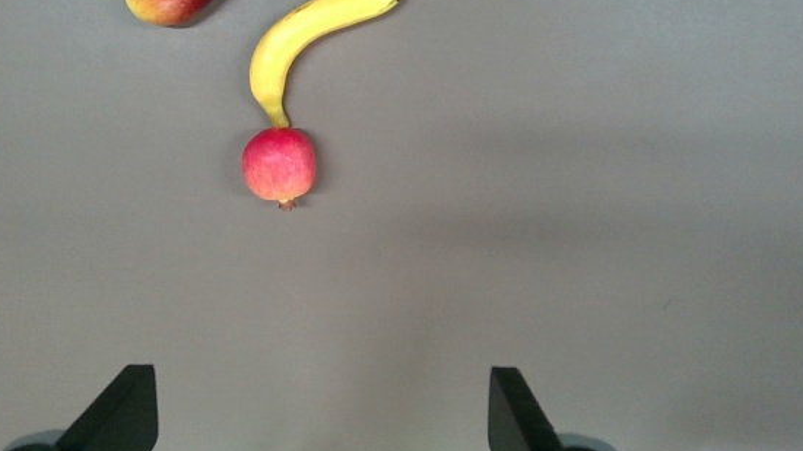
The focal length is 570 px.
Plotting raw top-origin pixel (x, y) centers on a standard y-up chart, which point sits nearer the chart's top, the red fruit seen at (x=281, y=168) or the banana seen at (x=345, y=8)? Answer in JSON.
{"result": "the red fruit"}
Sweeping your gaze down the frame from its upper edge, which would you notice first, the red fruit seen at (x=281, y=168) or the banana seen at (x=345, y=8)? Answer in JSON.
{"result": "the banana"}
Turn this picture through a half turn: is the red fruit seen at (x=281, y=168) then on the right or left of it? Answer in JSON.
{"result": "right"}
